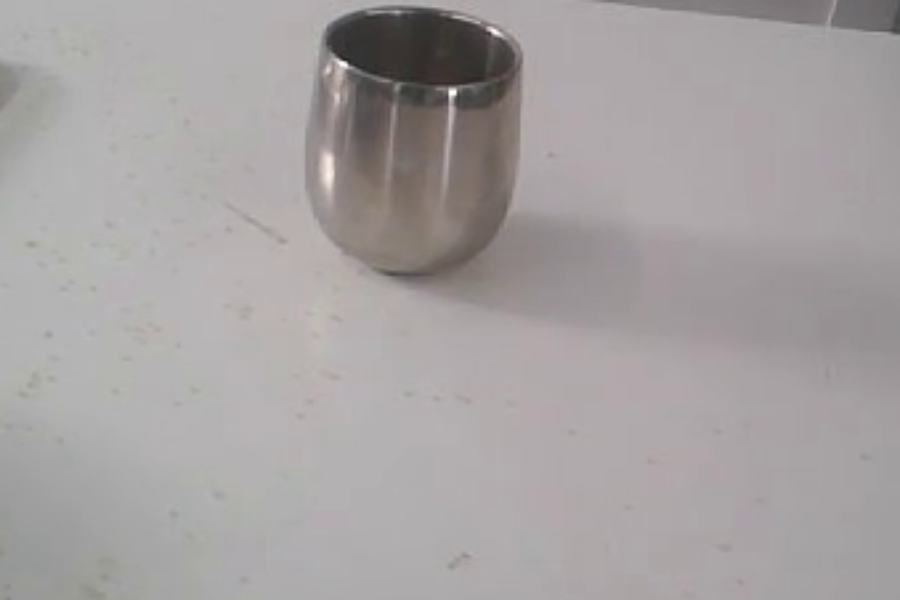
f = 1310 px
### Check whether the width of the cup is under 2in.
no

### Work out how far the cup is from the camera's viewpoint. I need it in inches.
16.4in

